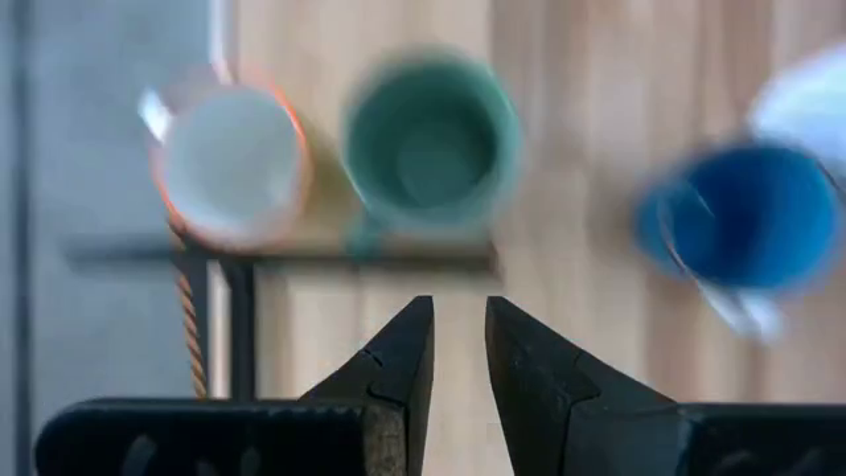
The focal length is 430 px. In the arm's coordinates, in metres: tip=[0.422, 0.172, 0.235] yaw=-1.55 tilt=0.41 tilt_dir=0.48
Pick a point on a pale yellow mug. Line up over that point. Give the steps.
Pale yellow mug: at (231, 159)
Where the gripper would land: (496, 270)
Error right in the image ≈ -0.130 m
Error up in the image ≈ 0.064 m
Image right, in the arm's axes = (cos(yaw), sin(yaw)) = (cos(-1.55), sin(-1.55)) = (0.021, -1.000)
Image up, in the arm's axes = (-sin(yaw), cos(yaw)) = (1.000, 0.021)
Move = error right × image right + error up × image up = -0.130 × (0.021, -1.000) + 0.064 × (1.000, 0.021) = (0.061, 0.131) m
New position = tip + move = (0.422, 0.172) + (0.061, 0.131) = (0.483, 0.303) m
Length of the move = √(0.061² + 0.131²) = 0.145 m
Lined up before moving (within 0.02 m)? 0.145 ≥ 0.02, so no
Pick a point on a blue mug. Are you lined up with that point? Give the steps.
Blue mug: at (747, 218)
Where the gripper would land: (496, 270)
Error right in the image ≈ 0.166 m
Error up in the image ≈ 0.037 m
Image right, in the arm's axes = (cos(yaw), sin(yaw)) = (cos(-1.55), sin(-1.55)) = (0.021, -1.000)
Image up, in the arm's axes = (-sin(yaw), cos(yaw)) = (1.000, 0.021)
Move = error right × image right + error up × image up = 0.166 × (0.021, -1.000) + 0.037 × (1.000, 0.021) = (0.040, -0.165) m
New position = tip + move = (0.422, 0.172) + (0.040, -0.165) = (0.462, 0.007) m
Length of the move = √(0.040² + (-0.165)²) = 0.170 m
Lined up (within 0.02 m)? 0.170 ≥ 0.02, so no
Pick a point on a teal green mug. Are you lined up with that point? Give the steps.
Teal green mug: at (430, 143)
Where the gripper would land: (496, 270)
Error right in the image ≈ -0.044 m
Error up in the image ≈ 0.092 m
Image right, in the arm's axes = (cos(yaw), sin(yaw)) = (cos(-1.55), sin(-1.55)) = (0.021, -1.000)
Image up, in the arm's axes = (-sin(yaw), cos(yaw)) = (1.000, 0.021)
Move = error right × image right + error up × image up = -0.044 × (0.021, -1.000) + 0.092 × (1.000, 0.021) = (0.091, 0.046) m
New position = tip + move = (0.422, 0.172) + (0.091, 0.046) = (0.513, 0.218) m
Length of the move = √(0.091² + 0.046²) = 0.102 m
Lined up (within 0.02 m)? 0.102 ≥ 0.02, so no
